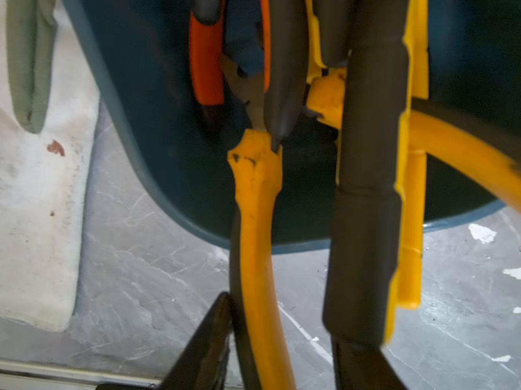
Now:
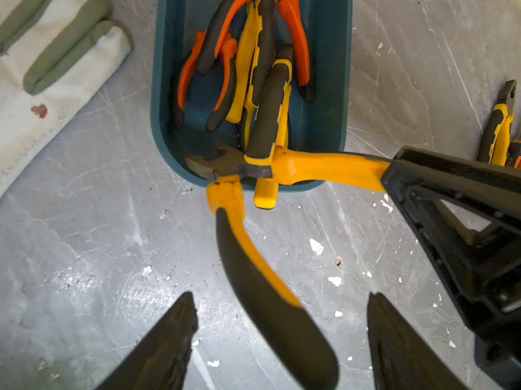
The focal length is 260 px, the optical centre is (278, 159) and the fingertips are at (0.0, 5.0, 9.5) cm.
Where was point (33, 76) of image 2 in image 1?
[20, 112]
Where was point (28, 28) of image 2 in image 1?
out of view
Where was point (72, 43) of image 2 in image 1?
[29, 43]
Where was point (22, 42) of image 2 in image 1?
out of view
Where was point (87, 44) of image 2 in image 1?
[47, 35]
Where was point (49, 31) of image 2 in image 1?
out of view
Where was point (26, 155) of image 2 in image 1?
[74, 201]
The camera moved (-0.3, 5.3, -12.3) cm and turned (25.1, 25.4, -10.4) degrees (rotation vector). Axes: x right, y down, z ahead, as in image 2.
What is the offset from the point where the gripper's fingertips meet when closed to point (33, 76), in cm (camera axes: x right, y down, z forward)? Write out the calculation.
Same point in image 1: (20, 112)
Lens distortion: small
With the camera's turn undone = (20, 112) rotated by (-25.1, -25.4, 10.4) degrees = (-380, 133)
Shift in x = -380 - 33 = -413 px
Pixels from centre = -380 - 278 = -658 px
Depth = (focal length * move right - pixels from centre * move ahead) / shift = (260 * (-0.3) - (-658) * (-12.3)) / (-413) = (-78 - 8093.4) / (-413) = -8171.4 / (-413) = 19.8 cm
Right of the camera ≈ -18.7 cm
Down from the camera ≈ -6.0 cm
From the fingertips = (right, down, depth) - fingertips = (-18.7, -6.0, 19.8) - (0.0, 5.0, 9.5) = (-18.7, -11.0, 10.3) cm
Would closing now pinch that exact spot? no
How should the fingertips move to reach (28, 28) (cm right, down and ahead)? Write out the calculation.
Same point in image 1: out of view, so can't triangulate
Estimated depth ≈ 20.1 cm
Right of the camera ≈ -19.4 cm
Down from the camera ≈ -9.5 cm
From the fingertips = (right, down, depth) - fingertips = (-19.4, -9.5, 20.1) - (0.0, 5.0, 9.5) = (-19.4, -14.5, 10.6) cm
Would closing now pinch that exact spot? no
